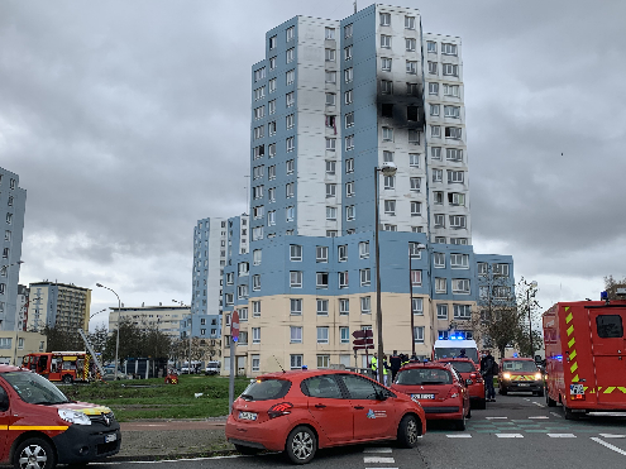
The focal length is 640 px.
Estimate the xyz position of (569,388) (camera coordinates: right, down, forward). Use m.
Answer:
(6.40, 3.85, 16.29)

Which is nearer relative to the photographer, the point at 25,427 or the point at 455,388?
the point at 25,427

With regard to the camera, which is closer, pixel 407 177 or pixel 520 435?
pixel 520 435

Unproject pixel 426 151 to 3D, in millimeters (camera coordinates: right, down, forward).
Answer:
(12021, -8847, 68228)

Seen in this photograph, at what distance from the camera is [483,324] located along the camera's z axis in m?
58.7

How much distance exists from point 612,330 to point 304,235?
47.0 m

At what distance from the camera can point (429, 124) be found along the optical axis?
229 ft

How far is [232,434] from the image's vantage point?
10.7 meters

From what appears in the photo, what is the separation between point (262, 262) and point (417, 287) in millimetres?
14964

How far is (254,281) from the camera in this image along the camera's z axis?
6244 cm

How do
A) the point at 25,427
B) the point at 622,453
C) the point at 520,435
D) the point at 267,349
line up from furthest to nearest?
the point at 267,349
the point at 520,435
the point at 622,453
the point at 25,427

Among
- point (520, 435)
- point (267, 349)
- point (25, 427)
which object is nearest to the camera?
point (25, 427)

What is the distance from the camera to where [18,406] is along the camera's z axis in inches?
363

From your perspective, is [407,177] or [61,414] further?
[407,177]

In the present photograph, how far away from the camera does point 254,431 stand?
10.3m

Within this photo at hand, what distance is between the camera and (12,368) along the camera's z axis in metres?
10.1

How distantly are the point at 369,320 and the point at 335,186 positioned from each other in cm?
1457

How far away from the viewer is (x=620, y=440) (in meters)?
13.3

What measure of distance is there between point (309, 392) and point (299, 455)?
3.39 ft

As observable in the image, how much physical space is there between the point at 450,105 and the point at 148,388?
49110mm

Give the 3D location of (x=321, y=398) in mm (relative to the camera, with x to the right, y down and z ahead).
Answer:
(148, 2798, 10875)

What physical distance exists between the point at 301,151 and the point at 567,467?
2191 inches

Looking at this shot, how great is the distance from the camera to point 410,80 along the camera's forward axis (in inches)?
2558
